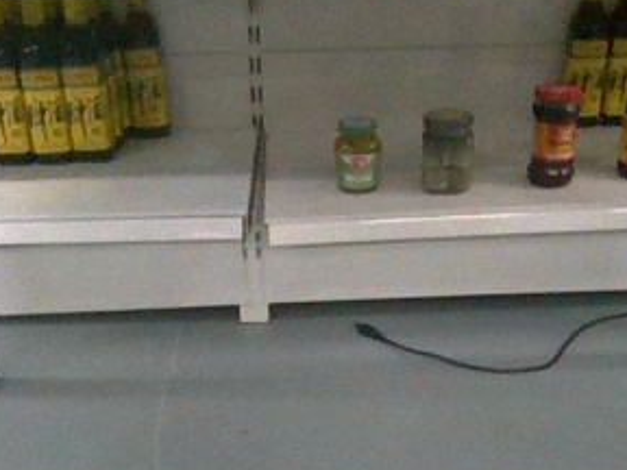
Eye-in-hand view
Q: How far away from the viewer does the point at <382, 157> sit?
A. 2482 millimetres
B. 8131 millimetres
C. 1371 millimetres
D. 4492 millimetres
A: C
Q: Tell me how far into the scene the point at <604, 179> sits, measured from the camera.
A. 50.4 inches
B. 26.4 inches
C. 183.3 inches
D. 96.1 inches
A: A
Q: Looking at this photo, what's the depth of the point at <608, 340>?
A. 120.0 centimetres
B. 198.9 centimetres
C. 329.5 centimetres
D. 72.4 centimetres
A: A
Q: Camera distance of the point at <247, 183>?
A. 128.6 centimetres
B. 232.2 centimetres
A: A
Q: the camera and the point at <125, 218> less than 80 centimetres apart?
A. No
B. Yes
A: A
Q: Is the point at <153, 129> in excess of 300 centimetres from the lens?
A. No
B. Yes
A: A
